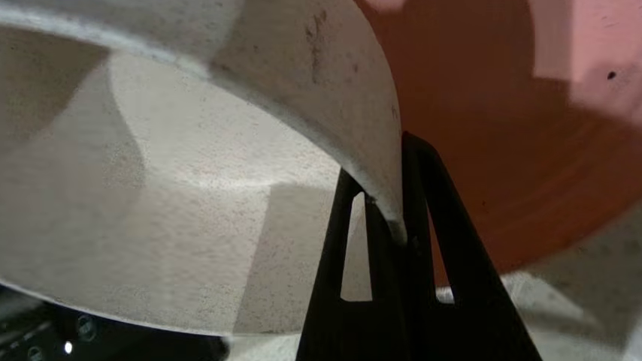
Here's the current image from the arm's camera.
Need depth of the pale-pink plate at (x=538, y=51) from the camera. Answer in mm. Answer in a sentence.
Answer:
The pale-pink plate at (x=538, y=51) sits 139 mm from the camera.
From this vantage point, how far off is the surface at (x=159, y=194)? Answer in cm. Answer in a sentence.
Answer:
The camera is separated from the surface at (x=159, y=194) by 18.1 cm.
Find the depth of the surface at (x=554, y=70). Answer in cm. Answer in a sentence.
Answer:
Seen from the camera, the surface at (x=554, y=70) lies at a depth of 13.7 cm.
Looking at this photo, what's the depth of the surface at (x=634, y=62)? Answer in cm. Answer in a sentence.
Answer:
From the lens, the surface at (x=634, y=62) is about 12.7 cm away.
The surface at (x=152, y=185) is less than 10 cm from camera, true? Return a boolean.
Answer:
False
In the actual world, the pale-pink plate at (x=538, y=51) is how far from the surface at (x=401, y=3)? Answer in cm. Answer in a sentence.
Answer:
As the crow flies, the pale-pink plate at (x=538, y=51) to the surface at (x=401, y=3) is 4.6 cm.
